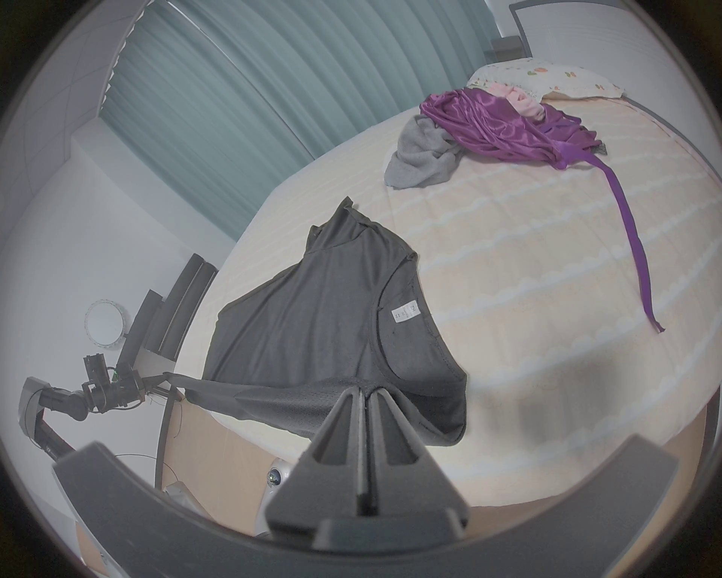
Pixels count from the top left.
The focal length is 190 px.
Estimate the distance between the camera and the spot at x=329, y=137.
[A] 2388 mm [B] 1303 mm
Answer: B
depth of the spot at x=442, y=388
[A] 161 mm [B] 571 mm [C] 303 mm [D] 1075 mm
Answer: A
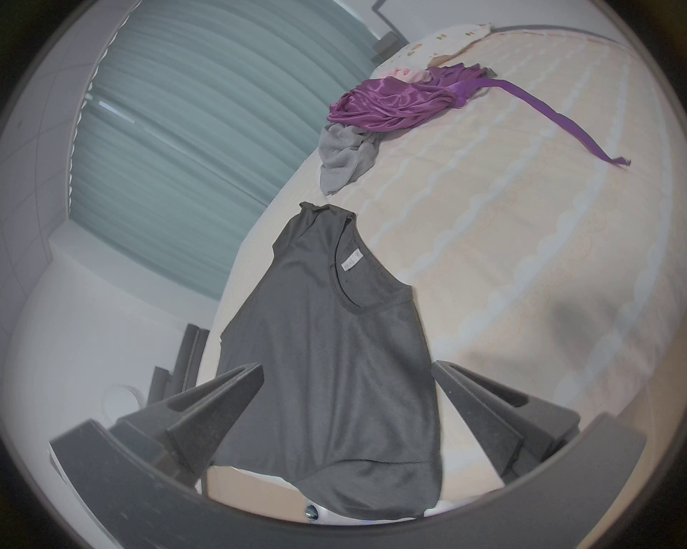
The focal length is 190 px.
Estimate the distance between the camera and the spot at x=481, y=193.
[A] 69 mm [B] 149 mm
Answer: B
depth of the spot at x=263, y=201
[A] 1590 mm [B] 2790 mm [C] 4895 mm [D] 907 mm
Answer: A
